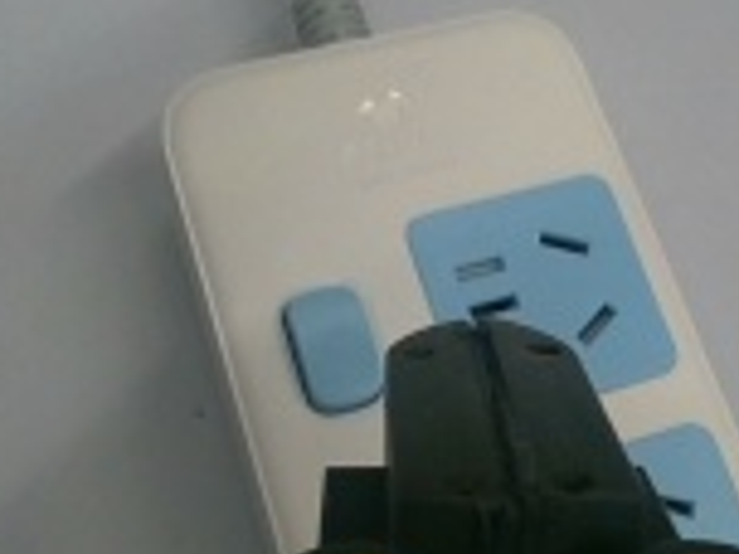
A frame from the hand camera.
camera-to-point at 94,269 distance: 18.5 cm.
the blue switch near 323,347 distance from lens: 15.3 cm.
Euclidean distance the point at 80,177 to the strip near 415,162: 6.4 cm.
the strip near 415,162 camera range: 16.7 cm.
distance from camera to the point at 80,177: 19.1 cm.
